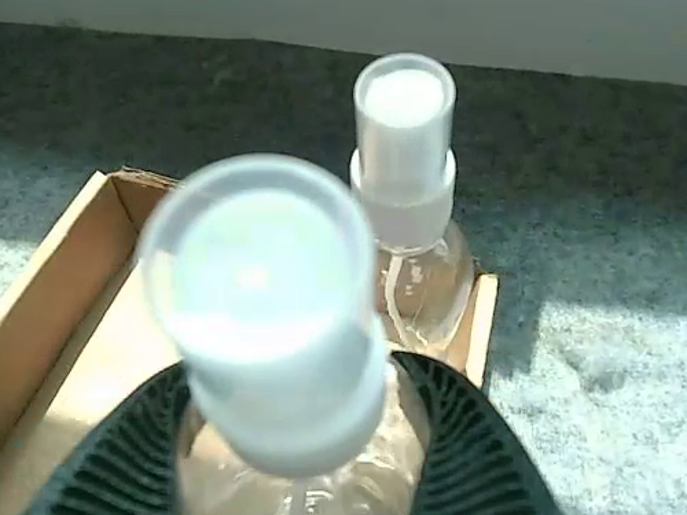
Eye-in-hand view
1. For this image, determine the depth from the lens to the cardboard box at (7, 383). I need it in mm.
205
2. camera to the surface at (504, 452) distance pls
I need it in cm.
9.3
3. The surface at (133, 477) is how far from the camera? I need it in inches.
3.5
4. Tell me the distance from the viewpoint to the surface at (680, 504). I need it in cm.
21.4
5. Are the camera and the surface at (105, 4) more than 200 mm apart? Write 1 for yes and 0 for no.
1
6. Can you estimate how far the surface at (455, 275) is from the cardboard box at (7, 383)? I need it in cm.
15.2
